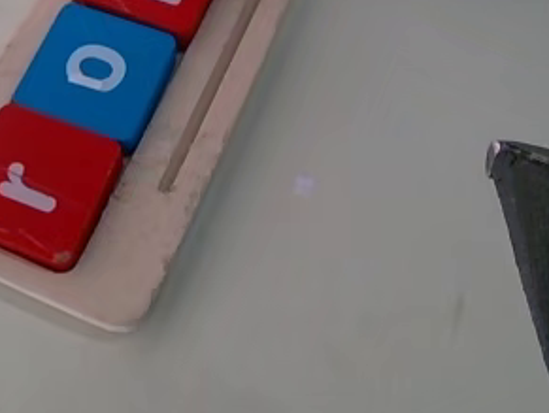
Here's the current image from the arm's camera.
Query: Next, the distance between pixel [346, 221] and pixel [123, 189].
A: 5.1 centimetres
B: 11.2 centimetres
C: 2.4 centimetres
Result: A
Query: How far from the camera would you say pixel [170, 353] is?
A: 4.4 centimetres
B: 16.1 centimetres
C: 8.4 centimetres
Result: B
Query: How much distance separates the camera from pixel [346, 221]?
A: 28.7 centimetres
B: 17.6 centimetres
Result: B
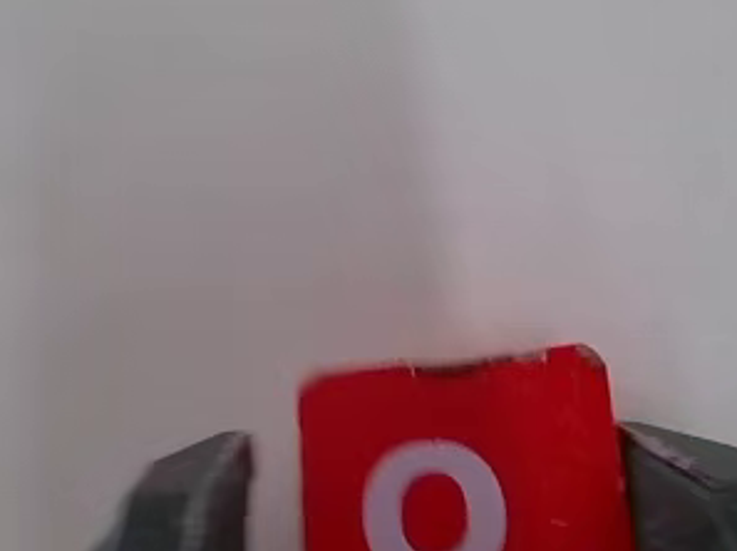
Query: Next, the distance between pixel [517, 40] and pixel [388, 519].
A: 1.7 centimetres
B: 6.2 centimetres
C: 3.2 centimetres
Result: B
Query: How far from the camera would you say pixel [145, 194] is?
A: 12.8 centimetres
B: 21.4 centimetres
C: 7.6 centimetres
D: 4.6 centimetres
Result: A
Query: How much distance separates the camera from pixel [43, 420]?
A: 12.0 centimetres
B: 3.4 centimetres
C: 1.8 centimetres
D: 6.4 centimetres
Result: A
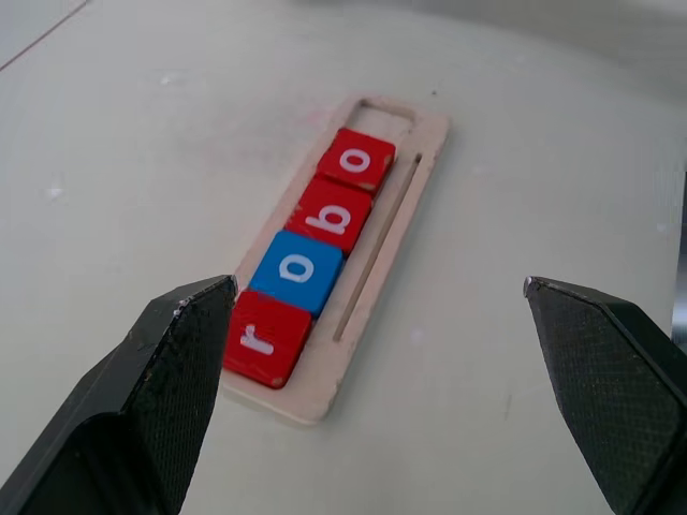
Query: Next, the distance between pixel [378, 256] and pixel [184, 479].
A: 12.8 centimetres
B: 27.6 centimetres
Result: A
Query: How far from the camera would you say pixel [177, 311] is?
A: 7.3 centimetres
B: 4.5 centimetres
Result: A
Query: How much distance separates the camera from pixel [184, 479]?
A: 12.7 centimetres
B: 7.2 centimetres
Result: B
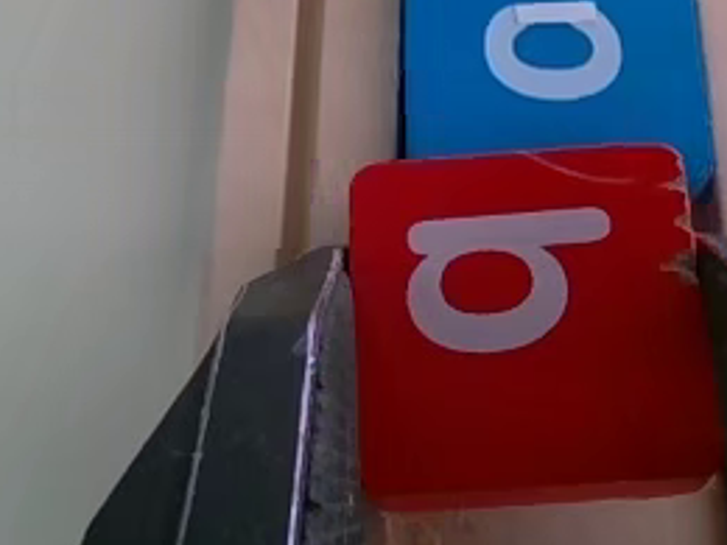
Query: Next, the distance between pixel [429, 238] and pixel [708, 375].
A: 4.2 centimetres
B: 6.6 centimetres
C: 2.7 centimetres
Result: C
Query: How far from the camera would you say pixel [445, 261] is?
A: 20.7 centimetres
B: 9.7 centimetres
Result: B
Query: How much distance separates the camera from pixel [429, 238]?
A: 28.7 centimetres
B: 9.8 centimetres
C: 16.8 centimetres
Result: B
